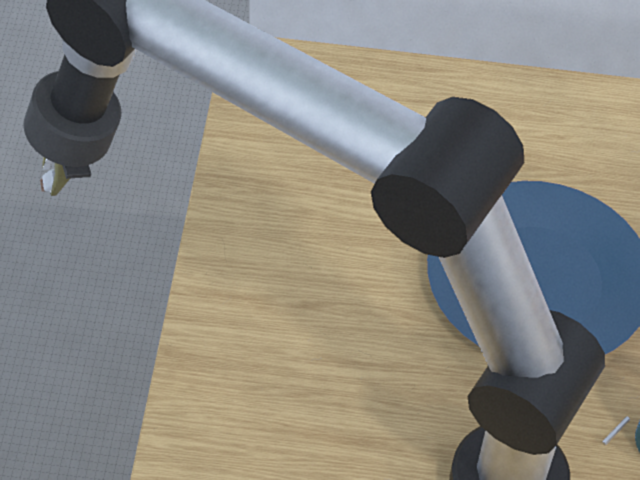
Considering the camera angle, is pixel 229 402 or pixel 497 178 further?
pixel 229 402

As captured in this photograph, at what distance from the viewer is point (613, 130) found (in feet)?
5.68

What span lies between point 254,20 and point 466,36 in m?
0.28

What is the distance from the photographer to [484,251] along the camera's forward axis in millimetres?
1200

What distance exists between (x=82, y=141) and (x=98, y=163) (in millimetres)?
1181

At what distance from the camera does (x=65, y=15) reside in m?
1.33

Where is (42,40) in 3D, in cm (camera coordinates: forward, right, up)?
(276.3, -47.4, 34.1)

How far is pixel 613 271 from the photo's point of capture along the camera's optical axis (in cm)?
161.3

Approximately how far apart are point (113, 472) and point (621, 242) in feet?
3.10

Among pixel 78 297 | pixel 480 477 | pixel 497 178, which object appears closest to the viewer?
pixel 497 178

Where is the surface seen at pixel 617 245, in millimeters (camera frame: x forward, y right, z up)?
(1627, 299, -6)

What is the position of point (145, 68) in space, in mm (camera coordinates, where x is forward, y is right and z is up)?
(2734, -295, 290)

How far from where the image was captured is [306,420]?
4.958 ft

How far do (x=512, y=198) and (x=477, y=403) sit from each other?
392mm

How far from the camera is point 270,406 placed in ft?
4.98

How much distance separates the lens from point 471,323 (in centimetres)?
126.3

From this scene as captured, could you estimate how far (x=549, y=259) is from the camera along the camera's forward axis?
162.5cm

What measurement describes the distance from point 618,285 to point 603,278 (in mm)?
18

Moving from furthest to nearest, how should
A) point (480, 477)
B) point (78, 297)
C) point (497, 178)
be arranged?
point (78, 297)
point (480, 477)
point (497, 178)

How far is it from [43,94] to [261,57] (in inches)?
11.34

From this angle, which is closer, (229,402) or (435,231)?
(435,231)

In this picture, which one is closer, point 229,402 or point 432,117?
point 432,117

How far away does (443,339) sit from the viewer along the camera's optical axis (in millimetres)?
1569
